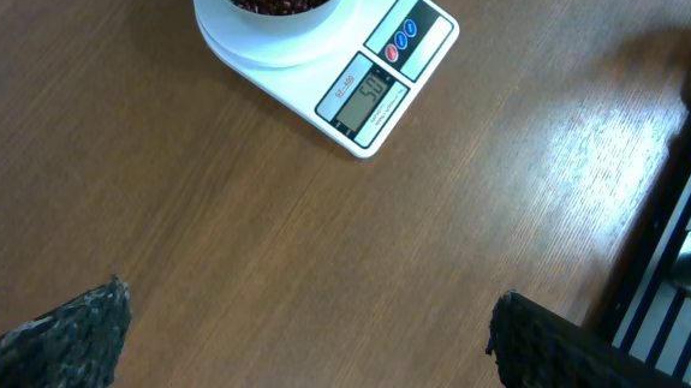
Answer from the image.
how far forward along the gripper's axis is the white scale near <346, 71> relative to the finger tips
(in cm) In the pointing direction, the distance still to close between the jaws and the white scale near <346, 71> is 26.4 cm.
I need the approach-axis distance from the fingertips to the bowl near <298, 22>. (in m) Along the gripper's pointing direction, the bowl near <298, 22> lies ahead of the fingertips by 0.238 m.
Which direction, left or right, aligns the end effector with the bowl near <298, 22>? To reach the bowl near <298, 22>, the hand has to go left.
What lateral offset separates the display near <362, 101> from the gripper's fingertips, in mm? The lateral shift required before the jaws line up with the display near <362, 101> is 38 mm to the right.
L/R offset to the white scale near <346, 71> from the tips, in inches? Compared with the fingertips, the white scale near <346, 71> sits off to the side by 1.0 in to the right.
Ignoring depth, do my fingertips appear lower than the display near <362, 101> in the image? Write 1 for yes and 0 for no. 1.
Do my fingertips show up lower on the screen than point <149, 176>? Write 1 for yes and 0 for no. 1.
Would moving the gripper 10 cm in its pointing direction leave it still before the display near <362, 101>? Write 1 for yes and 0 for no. 1
